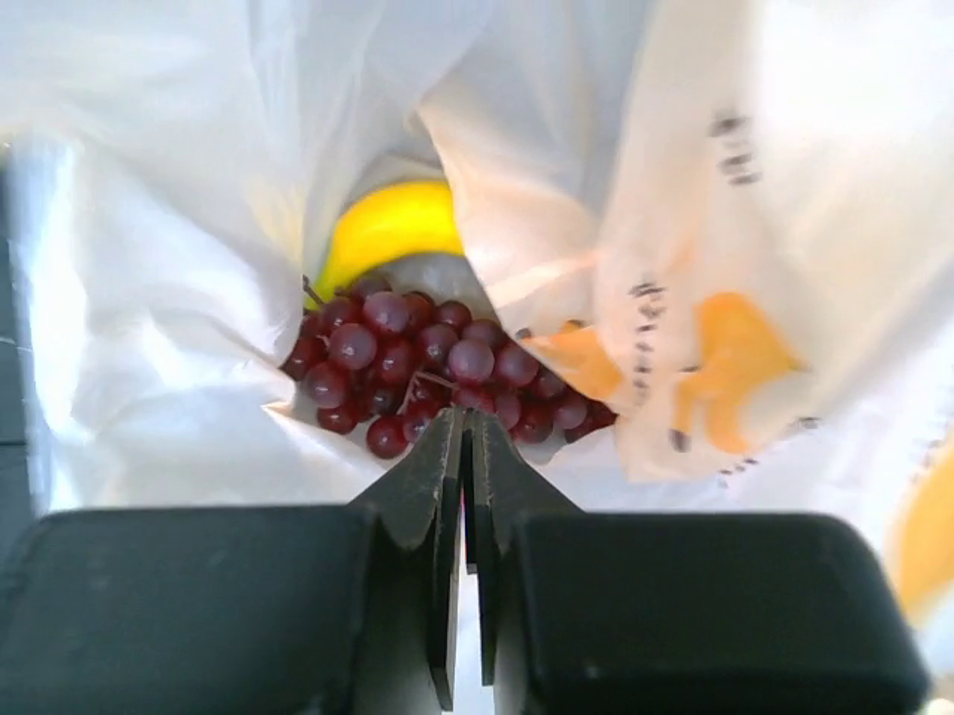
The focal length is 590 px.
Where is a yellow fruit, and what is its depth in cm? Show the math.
Location: (391, 227)
Edges: (368, 194), (389, 261)
Span in the image = √((389 - 368)² + (261 - 194)²) = 70 px
Real span ≈ 3.6 cm
Depth = focal length × real span / span in the image = 590 × 3.6 / 70 = 30.3 cm
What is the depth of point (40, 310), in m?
0.27
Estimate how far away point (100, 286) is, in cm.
27.1
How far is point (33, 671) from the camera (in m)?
0.03
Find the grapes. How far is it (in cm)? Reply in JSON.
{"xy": [410, 365], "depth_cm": 28.1}
